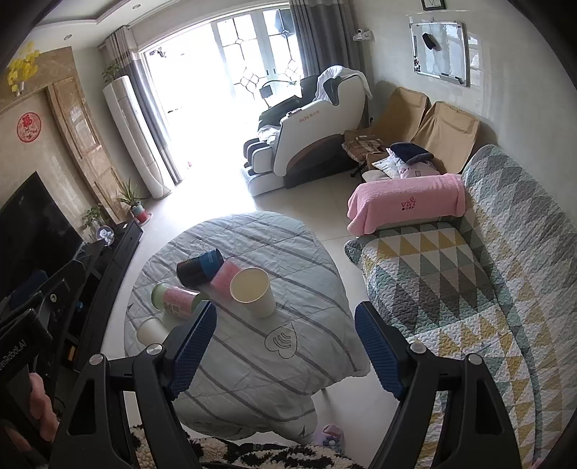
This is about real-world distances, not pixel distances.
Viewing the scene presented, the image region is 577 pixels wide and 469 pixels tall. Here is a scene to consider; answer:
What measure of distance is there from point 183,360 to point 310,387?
35.7 cm

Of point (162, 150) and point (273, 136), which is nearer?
point (273, 136)

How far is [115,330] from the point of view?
1267 mm

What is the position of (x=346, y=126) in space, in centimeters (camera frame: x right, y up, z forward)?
(56.9, 110.5, 175.9)

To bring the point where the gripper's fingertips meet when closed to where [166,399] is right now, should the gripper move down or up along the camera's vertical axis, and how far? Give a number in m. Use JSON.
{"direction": "down", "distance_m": 0.018}

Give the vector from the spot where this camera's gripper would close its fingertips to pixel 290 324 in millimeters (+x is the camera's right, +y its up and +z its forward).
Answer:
(11, -109, 273)

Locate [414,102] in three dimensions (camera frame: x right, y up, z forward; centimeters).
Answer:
(101.3, 112.3, 123.2)

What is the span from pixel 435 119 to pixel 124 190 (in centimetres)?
302.6

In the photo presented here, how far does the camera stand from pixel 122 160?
2.075m

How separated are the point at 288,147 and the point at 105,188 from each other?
195.5 cm

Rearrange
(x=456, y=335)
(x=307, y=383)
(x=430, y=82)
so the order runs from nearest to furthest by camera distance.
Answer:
(x=307, y=383)
(x=456, y=335)
(x=430, y=82)

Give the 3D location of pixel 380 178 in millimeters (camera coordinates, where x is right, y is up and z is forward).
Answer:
(597, 425, 1244)

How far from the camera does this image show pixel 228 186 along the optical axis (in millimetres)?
2329

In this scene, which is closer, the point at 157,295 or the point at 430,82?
the point at 157,295

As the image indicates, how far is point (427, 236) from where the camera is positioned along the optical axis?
886 millimetres

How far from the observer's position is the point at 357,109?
5.545 ft

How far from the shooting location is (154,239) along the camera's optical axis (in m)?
1.938

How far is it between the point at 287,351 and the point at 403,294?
0.580 m

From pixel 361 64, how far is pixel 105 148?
122.73 inches

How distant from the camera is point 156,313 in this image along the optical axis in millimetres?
470

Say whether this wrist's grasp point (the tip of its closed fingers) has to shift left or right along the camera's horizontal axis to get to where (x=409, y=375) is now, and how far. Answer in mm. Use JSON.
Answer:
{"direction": "right", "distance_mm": 46}

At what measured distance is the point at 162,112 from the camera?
2.194 m

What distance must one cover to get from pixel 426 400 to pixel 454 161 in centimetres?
140.5

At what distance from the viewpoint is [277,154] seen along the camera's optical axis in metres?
1.714

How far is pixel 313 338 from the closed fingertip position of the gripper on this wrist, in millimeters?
282

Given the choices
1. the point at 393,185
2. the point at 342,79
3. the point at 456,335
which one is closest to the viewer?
the point at 456,335

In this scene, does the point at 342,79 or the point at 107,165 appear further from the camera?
the point at 107,165
